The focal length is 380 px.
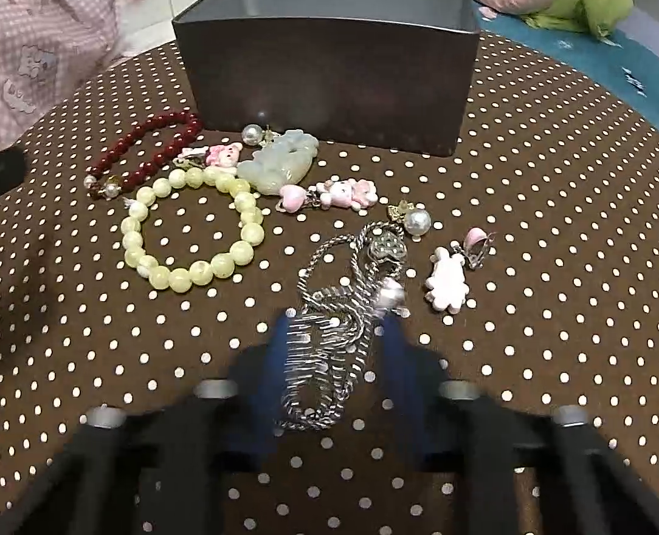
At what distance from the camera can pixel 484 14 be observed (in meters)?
0.905

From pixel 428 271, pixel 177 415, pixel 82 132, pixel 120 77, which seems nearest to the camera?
pixel 177 415

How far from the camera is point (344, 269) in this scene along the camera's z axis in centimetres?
14.6

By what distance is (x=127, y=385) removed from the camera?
12.2cm

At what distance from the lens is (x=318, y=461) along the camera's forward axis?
0.109 m

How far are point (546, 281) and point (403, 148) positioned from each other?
0.094 metres

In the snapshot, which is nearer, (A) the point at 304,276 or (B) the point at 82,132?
(A) the point at 304,276

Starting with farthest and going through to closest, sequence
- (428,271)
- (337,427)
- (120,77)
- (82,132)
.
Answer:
(120,77)
(82,132)
(428,271)
(337,427)

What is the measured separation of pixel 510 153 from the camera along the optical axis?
0.177m

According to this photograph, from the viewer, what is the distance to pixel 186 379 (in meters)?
0.124

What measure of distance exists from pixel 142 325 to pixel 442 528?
0.430 ft

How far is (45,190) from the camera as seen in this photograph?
18.0 cm

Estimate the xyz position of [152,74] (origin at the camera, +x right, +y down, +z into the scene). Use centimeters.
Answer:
(-14.0, -14.7, 24.1)

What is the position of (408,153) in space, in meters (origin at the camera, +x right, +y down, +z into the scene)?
(0.040, -0.057, 0.179)

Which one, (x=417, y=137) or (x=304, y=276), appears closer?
(x=304, y=276)

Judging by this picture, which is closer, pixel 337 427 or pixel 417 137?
pixel 337 427

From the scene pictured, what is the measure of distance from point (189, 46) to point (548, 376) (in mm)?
211

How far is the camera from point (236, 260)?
145 mm

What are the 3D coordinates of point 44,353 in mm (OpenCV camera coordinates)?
(-125, 42, 127)

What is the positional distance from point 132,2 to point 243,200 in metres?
1.371

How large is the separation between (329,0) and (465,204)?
0.511 ft

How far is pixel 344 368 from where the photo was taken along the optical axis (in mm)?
125

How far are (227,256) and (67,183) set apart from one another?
0.428ft
